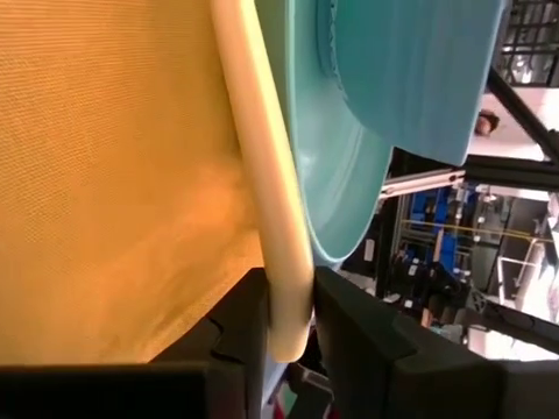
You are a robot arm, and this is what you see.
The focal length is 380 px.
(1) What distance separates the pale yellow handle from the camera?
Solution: 9 centimetres.
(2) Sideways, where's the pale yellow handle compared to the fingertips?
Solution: Left 1 centimetre.
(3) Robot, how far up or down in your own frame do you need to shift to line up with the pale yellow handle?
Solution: Up 5 centimetres.
